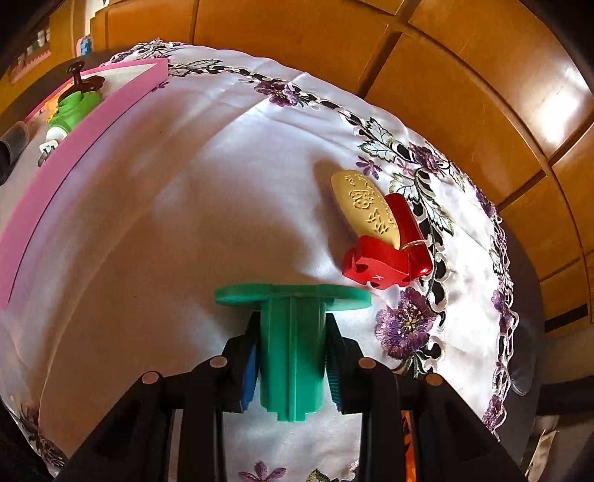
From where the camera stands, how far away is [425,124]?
12.06 inches

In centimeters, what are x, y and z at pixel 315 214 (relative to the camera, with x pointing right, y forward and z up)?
(1.7, 16.1, 3.2)

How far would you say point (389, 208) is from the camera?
0.157 metres

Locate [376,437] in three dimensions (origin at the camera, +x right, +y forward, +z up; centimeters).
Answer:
(2.2, 4.3, -4.7)

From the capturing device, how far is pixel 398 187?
205 mm

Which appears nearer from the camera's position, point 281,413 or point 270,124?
point 281,413

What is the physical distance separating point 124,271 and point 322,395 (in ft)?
0.403

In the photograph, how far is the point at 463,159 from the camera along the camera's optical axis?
316 mm

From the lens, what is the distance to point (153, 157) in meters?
0.139

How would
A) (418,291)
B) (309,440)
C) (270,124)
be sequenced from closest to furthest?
(309,440) → (418,291) → (270,124)

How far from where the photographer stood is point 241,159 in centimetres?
16.2

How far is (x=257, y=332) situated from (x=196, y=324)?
3.8 cm

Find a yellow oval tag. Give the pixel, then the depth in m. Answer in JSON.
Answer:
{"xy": [366, 204], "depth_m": 0.148}

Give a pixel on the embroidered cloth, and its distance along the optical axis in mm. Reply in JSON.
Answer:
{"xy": [186, 204], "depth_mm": 135}

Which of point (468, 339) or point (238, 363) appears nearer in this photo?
point (238, 363)

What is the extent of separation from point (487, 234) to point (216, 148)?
0.355m

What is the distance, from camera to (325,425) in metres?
0.104

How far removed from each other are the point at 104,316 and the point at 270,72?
0.340 meters

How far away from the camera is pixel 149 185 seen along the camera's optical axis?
131mm
